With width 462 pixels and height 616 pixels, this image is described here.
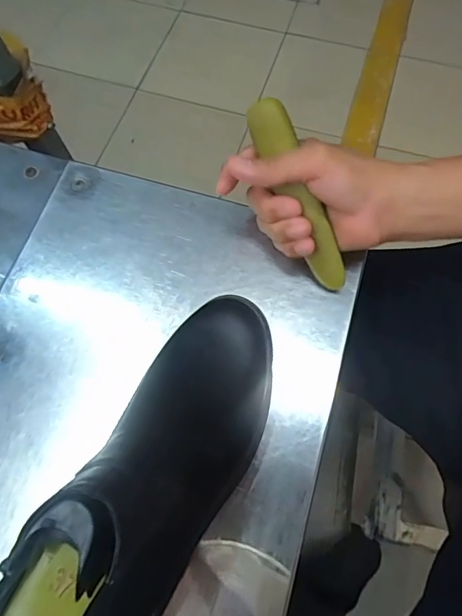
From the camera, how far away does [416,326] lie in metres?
0.468

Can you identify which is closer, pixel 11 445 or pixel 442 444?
pixel 11 445

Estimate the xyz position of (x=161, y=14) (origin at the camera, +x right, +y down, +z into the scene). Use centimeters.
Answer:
(-25.0, -105.7, 151.6)

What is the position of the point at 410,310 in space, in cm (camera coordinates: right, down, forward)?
(18.8, 0.2, 46.8)

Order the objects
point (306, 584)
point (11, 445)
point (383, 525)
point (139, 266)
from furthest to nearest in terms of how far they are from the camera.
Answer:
point (306, 584)
point (383, 525)
point (139, 266)
point (11, 445)

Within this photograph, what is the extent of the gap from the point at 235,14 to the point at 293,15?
0.202 metres

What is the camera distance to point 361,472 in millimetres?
1059

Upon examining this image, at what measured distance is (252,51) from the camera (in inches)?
59.30

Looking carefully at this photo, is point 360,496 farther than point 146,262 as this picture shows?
Yes

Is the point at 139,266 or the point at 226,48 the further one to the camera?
the point at 226,48

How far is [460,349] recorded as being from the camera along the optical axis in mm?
453

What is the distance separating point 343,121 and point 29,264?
145.8 cm

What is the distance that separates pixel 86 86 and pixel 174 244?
132.5cm

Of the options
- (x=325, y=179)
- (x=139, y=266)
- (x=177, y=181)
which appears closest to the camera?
(x=325, y=179)

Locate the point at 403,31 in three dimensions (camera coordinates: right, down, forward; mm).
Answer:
(578, -929, 1399)

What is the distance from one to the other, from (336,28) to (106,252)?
145.8 centimetres

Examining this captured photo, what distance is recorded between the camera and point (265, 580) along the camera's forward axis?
1.494ft

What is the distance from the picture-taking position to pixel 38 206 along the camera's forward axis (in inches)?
16.64

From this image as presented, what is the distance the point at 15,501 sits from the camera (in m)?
0.351

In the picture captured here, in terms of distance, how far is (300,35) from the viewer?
1414mm

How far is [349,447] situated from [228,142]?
932 mm

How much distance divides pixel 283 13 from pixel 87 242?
1.425 metres

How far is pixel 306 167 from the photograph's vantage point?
0.309 metres
